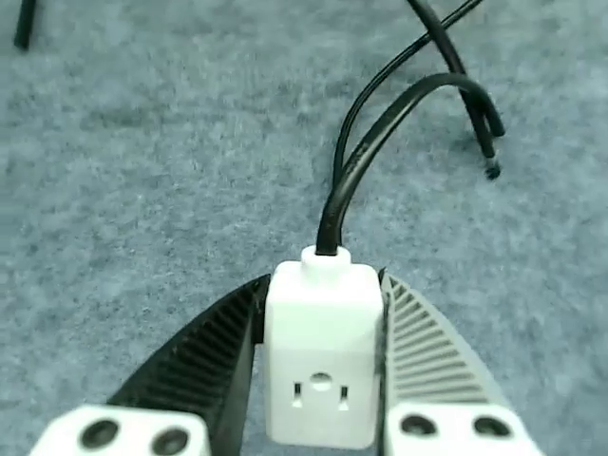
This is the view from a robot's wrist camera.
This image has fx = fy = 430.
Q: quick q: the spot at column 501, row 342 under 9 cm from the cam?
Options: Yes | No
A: No
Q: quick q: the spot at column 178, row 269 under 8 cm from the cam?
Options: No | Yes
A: No
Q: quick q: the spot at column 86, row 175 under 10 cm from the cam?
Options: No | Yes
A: No
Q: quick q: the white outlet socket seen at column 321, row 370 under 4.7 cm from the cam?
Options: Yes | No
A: No
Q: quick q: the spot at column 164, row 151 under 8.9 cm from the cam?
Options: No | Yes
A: No
